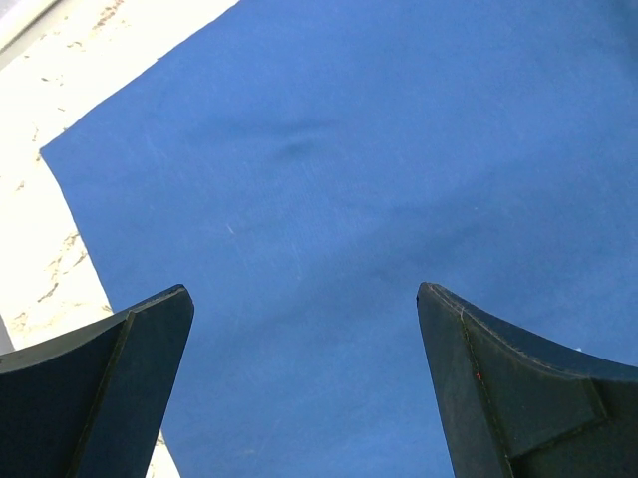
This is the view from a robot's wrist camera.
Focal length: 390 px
point (337, 264) distance from lens (meters):
0.28
closer to viewer point (350, 106) vs point (142, 282):
point (350, 106)
point (287, 211) observed depth (meters):
0.29
straight-line distance point (350, 106) to point (142, 282) (meters):
0.22
